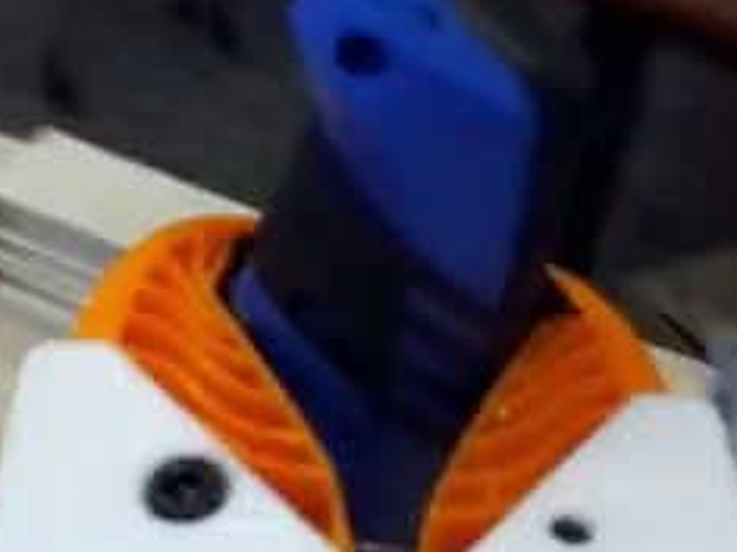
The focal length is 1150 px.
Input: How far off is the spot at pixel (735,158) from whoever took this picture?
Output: 2.64 meters.
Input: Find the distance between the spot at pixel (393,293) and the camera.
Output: 0.17 meters.
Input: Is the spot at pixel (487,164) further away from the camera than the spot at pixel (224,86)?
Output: No.
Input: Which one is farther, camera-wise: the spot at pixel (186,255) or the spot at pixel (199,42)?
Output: The spot at pixel (199,42).
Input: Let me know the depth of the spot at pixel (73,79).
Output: 2.47 meters.
